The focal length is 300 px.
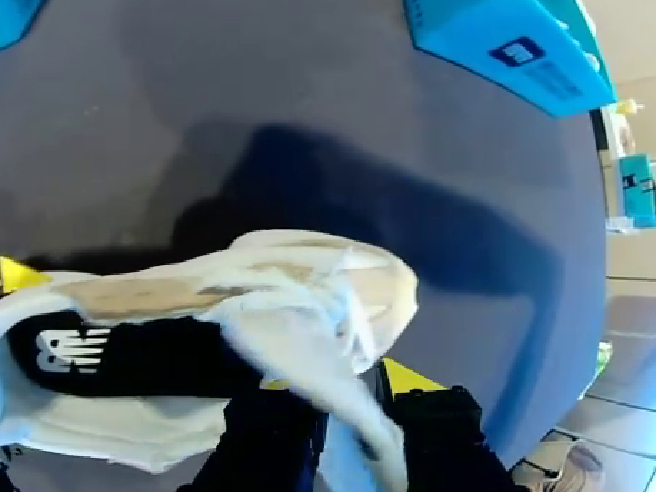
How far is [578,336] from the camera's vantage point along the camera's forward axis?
44.8 centimetres

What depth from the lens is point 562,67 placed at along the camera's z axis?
0.24m

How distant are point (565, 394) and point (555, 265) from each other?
1.086 ft

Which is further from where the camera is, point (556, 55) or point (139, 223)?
point (556, 55)

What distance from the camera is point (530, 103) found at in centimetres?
36.3

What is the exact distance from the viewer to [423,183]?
26.4cm

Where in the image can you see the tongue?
(293, 343)

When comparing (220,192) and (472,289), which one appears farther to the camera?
(472,289)

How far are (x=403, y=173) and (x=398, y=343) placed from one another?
151 millimetres

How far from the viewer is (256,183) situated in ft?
0.67

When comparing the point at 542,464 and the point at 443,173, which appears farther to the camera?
the point at 542,464

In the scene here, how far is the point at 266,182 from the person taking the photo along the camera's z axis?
207 millimetres

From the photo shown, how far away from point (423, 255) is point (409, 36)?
0.24 metres

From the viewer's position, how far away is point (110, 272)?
6.44 inches

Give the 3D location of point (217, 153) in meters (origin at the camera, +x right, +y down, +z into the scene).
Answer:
(-0.077, -0.064, 0.193)

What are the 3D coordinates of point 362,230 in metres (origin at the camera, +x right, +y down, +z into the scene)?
(0.027, -0.012, 0.238)

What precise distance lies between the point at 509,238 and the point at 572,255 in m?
0.24

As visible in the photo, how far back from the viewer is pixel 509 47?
0.765 feet
